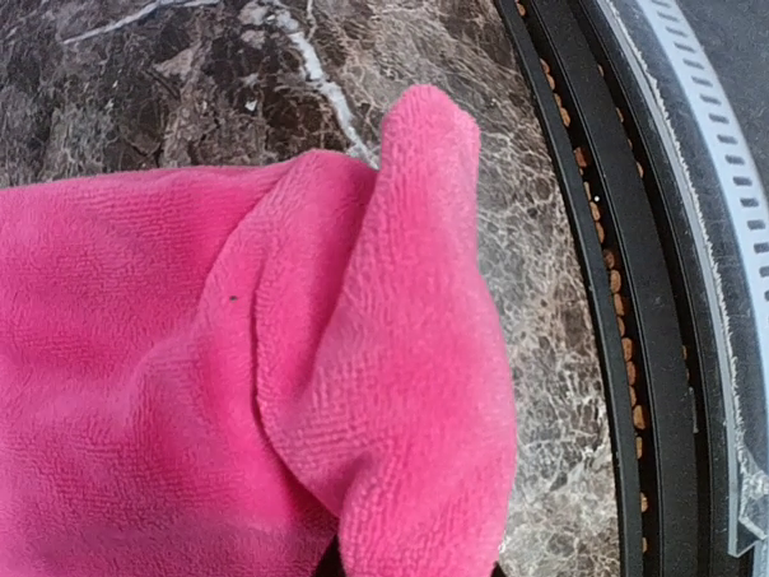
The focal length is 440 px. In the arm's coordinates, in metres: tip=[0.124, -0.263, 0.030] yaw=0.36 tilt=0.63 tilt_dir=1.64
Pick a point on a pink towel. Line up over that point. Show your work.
Pink towel: pixel (252, 359)
Going straight down, the gripper lands at: (407, 538)
Gap right in the picture: about -0.034 m
Gap up in the picture: about 0.041 m
Picture right, in the arm's axes = (cos(yaw), sin(yaw)) = (cos(0.36), sin(0.36)) = (0.936, 0.352)
Picture up, in the arm's axes = (-sin(yaw), cos(yaw)) = (-0.352, 0.936)
Move = gap right * picture right + gap up * picture up = -0.034 * (0.936, 0.352) + 0.041 * (-0.352, 0.936) = (-0.046, 0.026) m
Target = tip + move = (0.124, -0.263) + (-0.046, 0.026) = (0.078, -0.237) m
Length of the move = sqrt((-0.046)^2 + 0.026^2) = 0.053 m
Lined up to begin with (within 0.02 m)? 0.053 >= 0.02, so no
